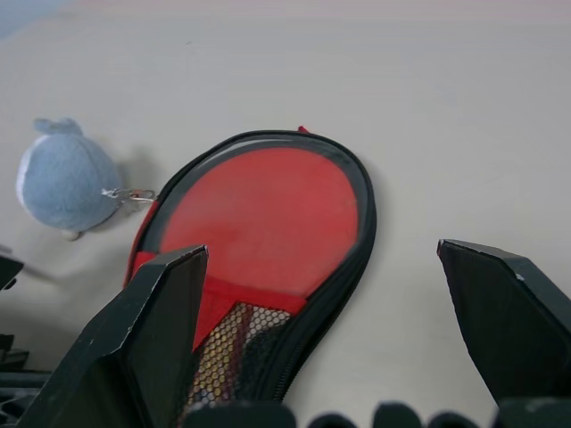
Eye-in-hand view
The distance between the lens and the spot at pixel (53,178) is 26.7 cm.
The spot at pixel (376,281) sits 22.8 cm from the camera.
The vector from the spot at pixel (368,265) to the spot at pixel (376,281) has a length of 1.3 cm.
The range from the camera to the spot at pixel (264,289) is 22.2 cm.
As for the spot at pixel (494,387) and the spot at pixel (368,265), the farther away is the spot at pixel (368,265).
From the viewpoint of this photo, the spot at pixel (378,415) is 4.9 cm away.
